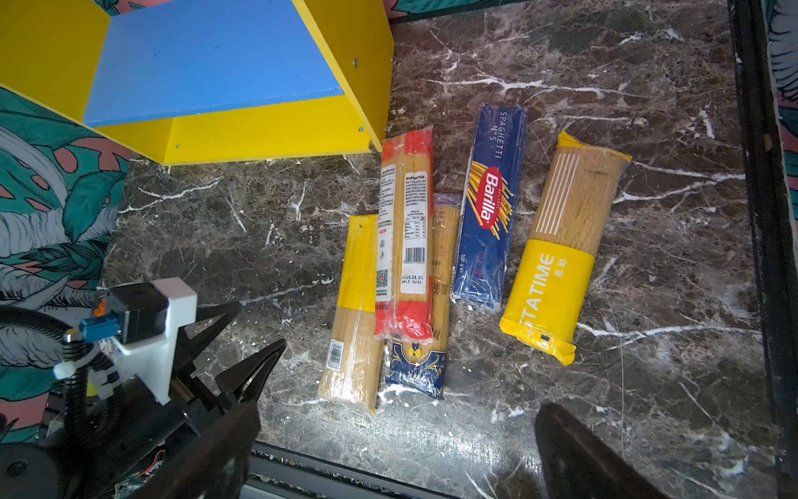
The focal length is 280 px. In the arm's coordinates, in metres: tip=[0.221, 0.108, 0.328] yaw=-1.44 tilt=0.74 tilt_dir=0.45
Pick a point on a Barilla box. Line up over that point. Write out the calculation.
Barilla box: pixel (500, 136)
Going straight down, the gripper lands at: (456, 349)
Error right in the picture ~ 0.078 m
Error up in the picture ~ 0.271 m
Picture right, in the arm's axes = (cos(yaw), sin(yaw)) = (cos(-1.44), sin(-1.44)) = (0.130, -0.991)
Picture up, in the arm's axes = (-sin(yaw), cos(yaw)) = (0.991, 0.130)
Move = error right * picture right + error up * picture up = 0.078 * (0.130, -0.991) + 0.271 * (0.991, 0.130) = (0.279, -0.042) m
Goal = tip + move = (0.221, 0.108) + (0.279, -0.042) = (0.500, 0.066) m
Length of the move = sqrt(0.279**2 + (-0.042)**2) = 0.282 m
Lined up to begin with (within 0.02 m)? 0.282 >= 0.02, so no
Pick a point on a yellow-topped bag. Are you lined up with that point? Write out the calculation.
Yellow-topped bag: pixel (550, 286)
Going straight down, the gripper lands at: (456, 349)
Error right in the picture ~ 0.122 m
Error up in the picture ~ 0.075 m
Picture right, in the arm's axes = (cos(yaw), sin(yaw)) = (cos(-1.44), sin(-1.44)) = (0.130, -0.991)
Picture up, in the arm's axes = (-sin(yaw), cos(yaw)) = (0.991, 0.130)
Move = error right * picture right + error up * picture up = 0.122 * (0.130, -0.991) + 0.075 * (0.991, 0.130) = (0.090, -0.111) m
Goal = tip + move = (0.221, 0.108) + (0.090, -0.111) = (0.311, -0.003) m
Length of the move = sqrt(0.090**2 + (-0.111)**2) = 0.143 m
Lined up (within 0.02 m)? 0.143 >= 0.02, so no
